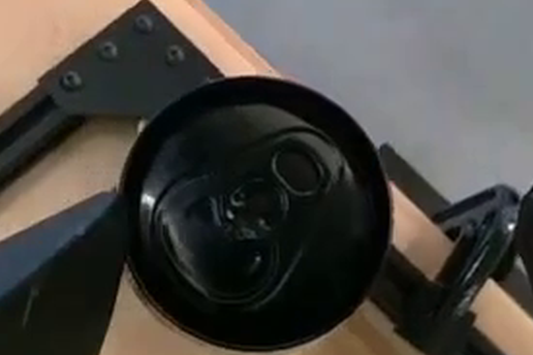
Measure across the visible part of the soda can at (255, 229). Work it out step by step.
Real size ≈ 5.3 cm
Edges: (255, 76), (255, 350)
Size in pixels = 350 - 76 = 274 px
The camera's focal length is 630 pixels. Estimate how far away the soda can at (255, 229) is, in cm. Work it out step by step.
Depth = focal length · real size / size in pixels = 630 · 5.3 / 274 = 12.2 cm
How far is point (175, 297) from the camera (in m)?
0.117
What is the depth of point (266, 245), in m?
0.119
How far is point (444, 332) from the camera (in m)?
0.252
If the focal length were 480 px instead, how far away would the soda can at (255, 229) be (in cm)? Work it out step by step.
Depth = focal length · real size / size in pixels = 480 · 5.3 / 274 = 9.3 cm
